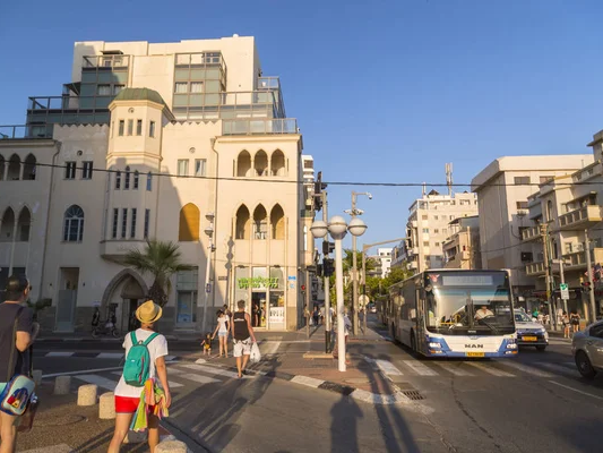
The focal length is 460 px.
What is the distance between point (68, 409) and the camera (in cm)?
752

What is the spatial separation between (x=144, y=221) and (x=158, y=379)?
27721mm

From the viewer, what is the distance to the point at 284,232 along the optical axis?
31778 millimetres

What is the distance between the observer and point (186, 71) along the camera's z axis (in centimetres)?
4580

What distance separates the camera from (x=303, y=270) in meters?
35.2

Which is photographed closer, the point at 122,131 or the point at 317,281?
the point at 122,131

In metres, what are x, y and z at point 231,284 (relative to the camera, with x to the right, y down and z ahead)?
(-4.76, 3.95, 31.13)

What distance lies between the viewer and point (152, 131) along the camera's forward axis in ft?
106

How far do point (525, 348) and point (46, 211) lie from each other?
30.7 metres

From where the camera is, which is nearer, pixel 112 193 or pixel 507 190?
pixel 112 193

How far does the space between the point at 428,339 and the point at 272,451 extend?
856 centimetres

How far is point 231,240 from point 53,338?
12.1m

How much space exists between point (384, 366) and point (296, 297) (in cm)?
1838

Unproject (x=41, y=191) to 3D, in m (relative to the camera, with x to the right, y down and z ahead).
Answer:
(-18.52, -2.45, 32.38)

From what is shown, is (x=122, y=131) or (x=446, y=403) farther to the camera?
(x=122, y=131)

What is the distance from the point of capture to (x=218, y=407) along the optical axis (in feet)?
26.4

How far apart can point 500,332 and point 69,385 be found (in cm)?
1083

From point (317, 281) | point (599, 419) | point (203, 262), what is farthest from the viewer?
point (317, 281)

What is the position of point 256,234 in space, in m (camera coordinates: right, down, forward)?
(-3.20, 0.60, 32.40)

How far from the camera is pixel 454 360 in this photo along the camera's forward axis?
589 inches

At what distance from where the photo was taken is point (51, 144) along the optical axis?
3277 centimetres

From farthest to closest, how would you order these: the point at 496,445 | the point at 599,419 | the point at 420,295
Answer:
the point at 420,295 → the point at 599,419 → the point at 496,445

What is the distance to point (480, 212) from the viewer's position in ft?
195
